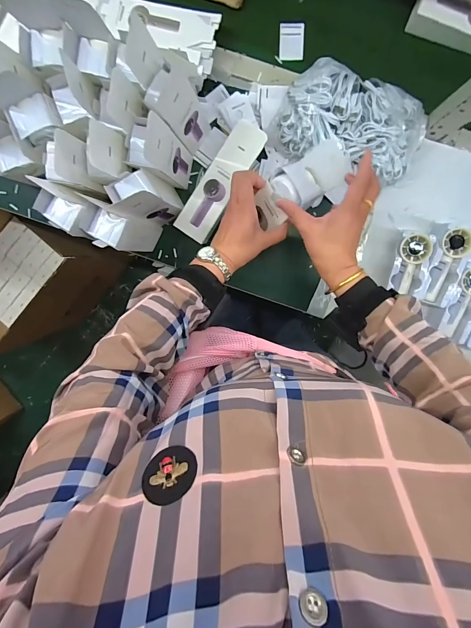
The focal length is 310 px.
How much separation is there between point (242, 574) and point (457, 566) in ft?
0.342

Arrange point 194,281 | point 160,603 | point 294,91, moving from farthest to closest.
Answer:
point 294,91 > point 194,281 > point 160,603

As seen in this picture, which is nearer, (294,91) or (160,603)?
(160,603)

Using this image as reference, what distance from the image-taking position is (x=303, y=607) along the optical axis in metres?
0.145

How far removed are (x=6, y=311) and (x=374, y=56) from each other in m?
1.376

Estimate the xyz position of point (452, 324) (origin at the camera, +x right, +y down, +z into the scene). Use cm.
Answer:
(43.3, 1.9, 60.9)

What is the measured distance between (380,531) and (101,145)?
0.538m

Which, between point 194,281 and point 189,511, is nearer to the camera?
point 189,511

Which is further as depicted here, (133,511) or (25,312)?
(25,312)

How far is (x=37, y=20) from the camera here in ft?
1.500

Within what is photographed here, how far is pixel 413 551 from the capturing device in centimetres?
16.0

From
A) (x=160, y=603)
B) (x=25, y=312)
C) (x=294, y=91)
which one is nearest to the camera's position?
(x=160, y=603)

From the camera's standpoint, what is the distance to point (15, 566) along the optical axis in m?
0.173

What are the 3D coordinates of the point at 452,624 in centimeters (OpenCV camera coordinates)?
(9.4, 13.4, 13.9)

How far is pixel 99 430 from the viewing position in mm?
264

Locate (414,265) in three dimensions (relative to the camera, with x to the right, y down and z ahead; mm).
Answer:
(354, -97, 597)

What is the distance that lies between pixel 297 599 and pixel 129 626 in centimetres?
7.7

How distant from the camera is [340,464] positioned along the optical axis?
0.200 metres

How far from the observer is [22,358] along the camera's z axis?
1489mm

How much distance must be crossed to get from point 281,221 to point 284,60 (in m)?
0.386

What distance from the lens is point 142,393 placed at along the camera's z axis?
0.333 m

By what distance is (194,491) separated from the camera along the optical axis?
0.617 feet

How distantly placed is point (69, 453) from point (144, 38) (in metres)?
0.527
